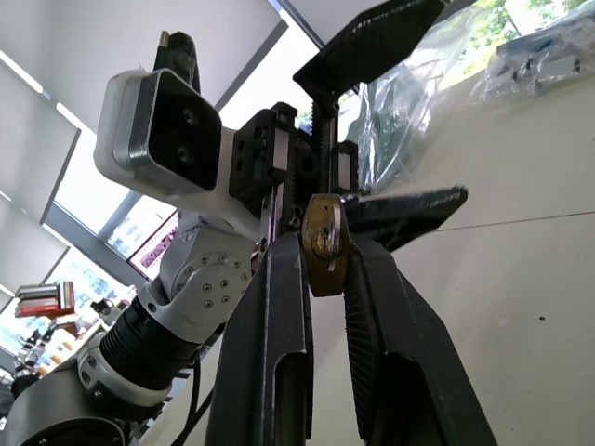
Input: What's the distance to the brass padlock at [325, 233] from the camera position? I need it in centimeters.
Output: About 9.0 centimeters
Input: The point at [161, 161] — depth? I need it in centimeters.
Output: About 13.2 centimeters
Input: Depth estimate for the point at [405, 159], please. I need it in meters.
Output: About 0.540 meters
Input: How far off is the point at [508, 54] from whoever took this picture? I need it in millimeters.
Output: About 449 millimeters
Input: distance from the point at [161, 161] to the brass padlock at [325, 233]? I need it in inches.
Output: About 2.9 inches
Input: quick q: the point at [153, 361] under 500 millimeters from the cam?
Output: Yes
